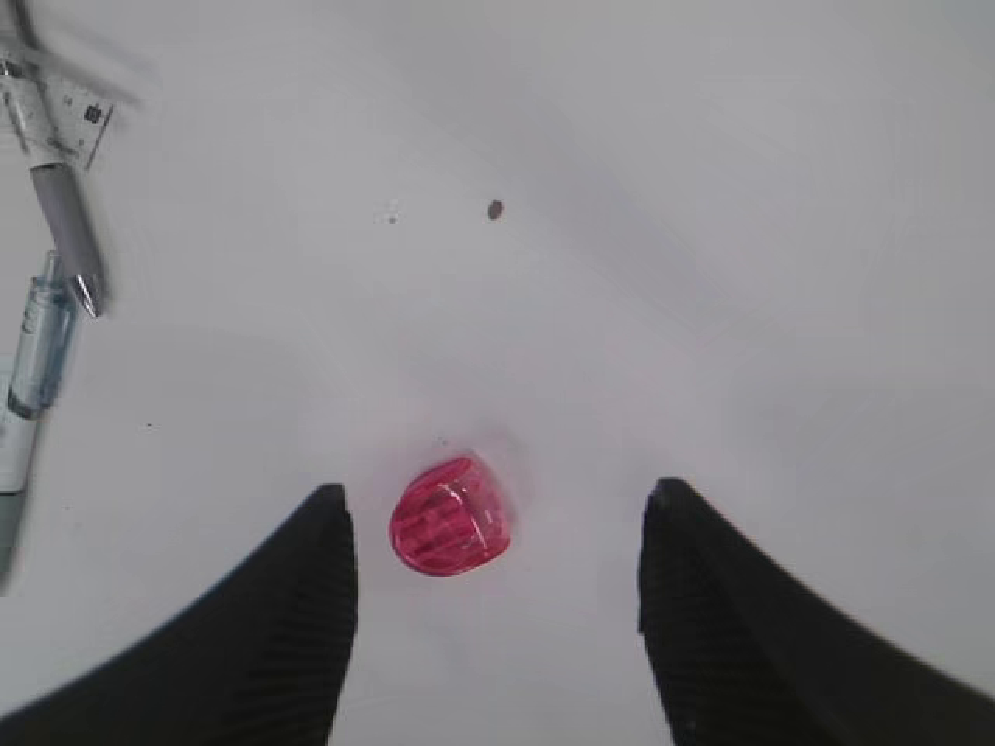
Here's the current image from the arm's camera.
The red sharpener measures 4.4 cm across.
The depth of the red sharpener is 27.6 cm.
